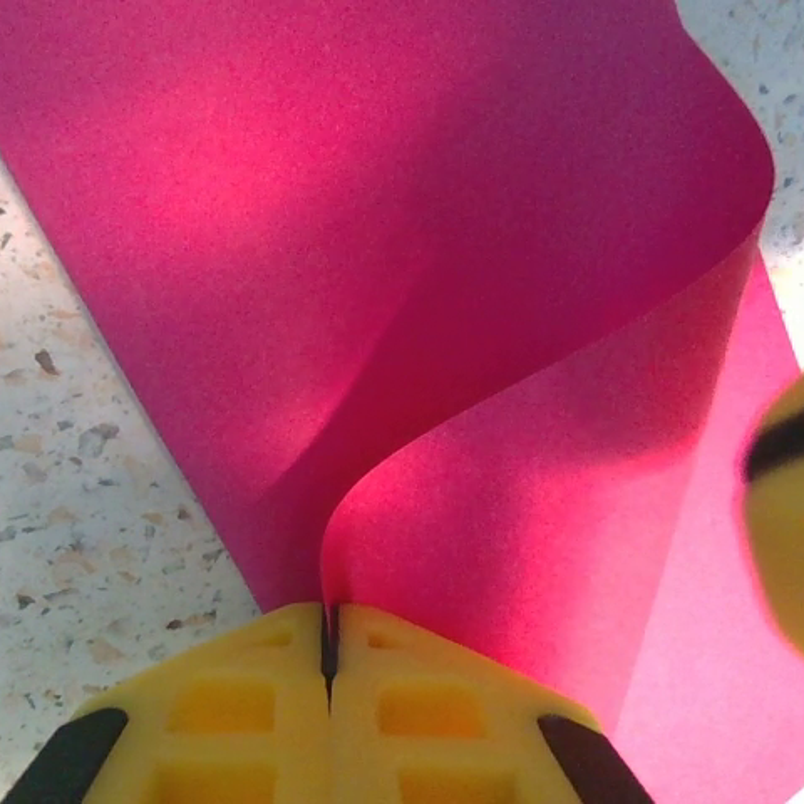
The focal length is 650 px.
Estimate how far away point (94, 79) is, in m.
0.081
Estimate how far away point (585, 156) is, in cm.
9.5
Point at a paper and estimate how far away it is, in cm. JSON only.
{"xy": [411, 260], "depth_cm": 9.2}
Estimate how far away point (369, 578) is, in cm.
9.5
